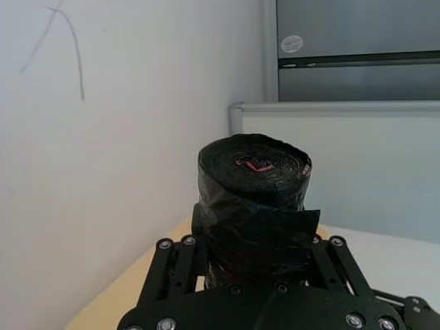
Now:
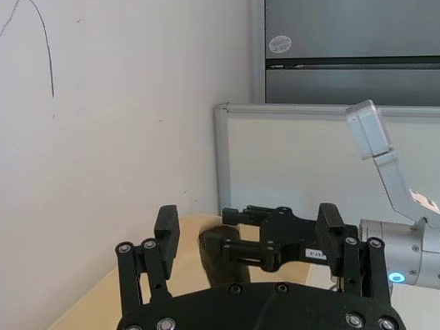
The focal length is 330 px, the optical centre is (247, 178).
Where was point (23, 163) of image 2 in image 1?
[58, 159]
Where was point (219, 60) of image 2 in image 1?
[233, 61]
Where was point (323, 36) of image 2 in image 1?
[334, 34]
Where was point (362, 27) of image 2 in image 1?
[373, 24]
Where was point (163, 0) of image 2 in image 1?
[179, 6]
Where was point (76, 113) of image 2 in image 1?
[103, 114]
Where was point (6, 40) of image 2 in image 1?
[44, 49]
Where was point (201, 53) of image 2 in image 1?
[215, 55]
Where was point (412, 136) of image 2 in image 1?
[422, 129]
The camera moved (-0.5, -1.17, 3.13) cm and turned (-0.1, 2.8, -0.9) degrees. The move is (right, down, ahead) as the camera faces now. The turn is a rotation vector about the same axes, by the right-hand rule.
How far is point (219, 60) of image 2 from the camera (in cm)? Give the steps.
Same point in image 1: (233, 61)
Lens distortion: small
With the camera's turn undone = (233, 61) rotated by (0.1, -2.8, 0.9) degrees = (219, 60)
Parallax in x = 219 - 219 = 0 px, too small to triangulate
Depth ~ 80.9 cm
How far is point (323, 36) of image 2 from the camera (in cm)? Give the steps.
Same point in image 1: (334, 34)
Lens distortion: small
With the camera's turn undone = (334, 34) rotated by (0.1, -2.8, 0.9) degrees = (319, 36)
Parallax in x = 319 - 323 = -4 px, too small to triangulate
Depth ~ 102.1 cm
